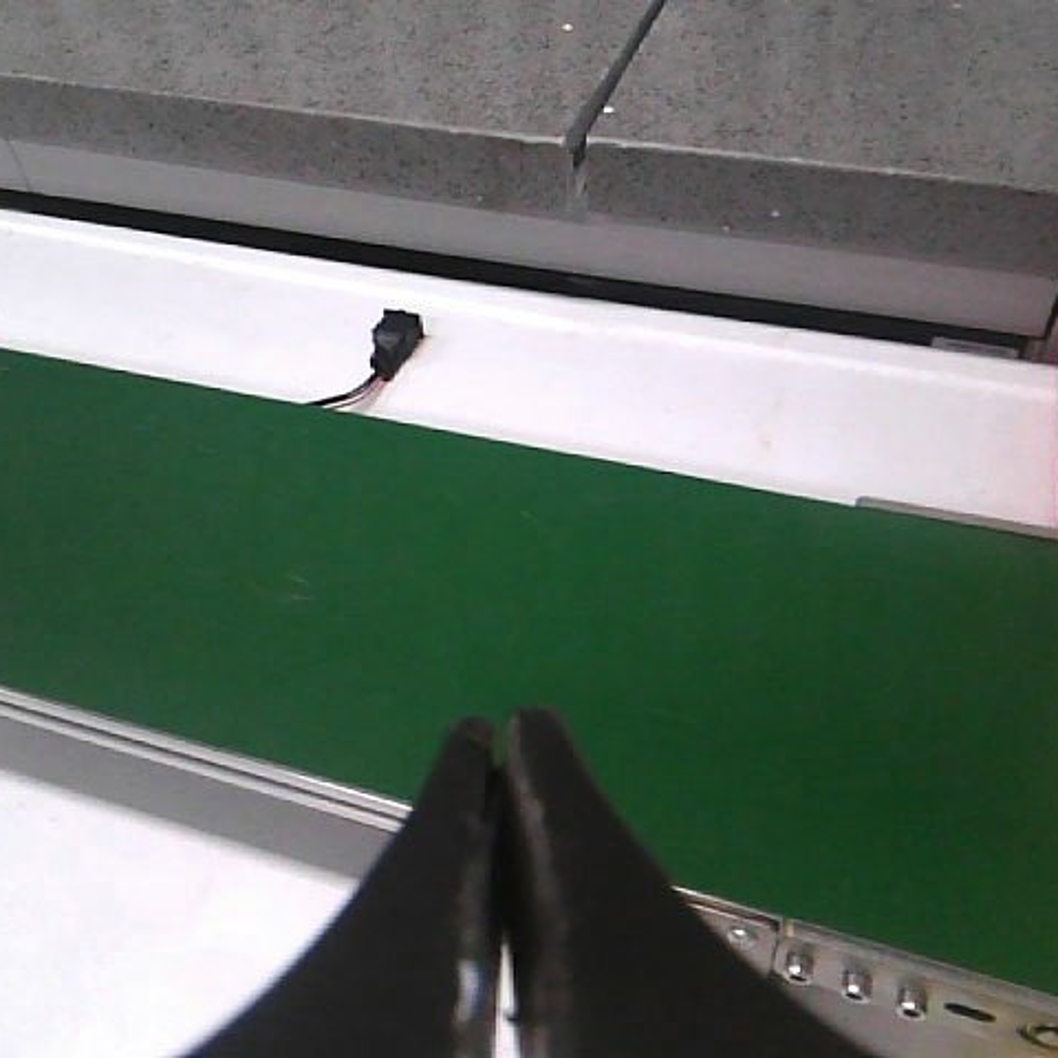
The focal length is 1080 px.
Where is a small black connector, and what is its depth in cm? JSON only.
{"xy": [397, 336], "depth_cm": 55.0}
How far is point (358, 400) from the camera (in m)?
0.534
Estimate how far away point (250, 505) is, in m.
0.403
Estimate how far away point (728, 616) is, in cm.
35.0
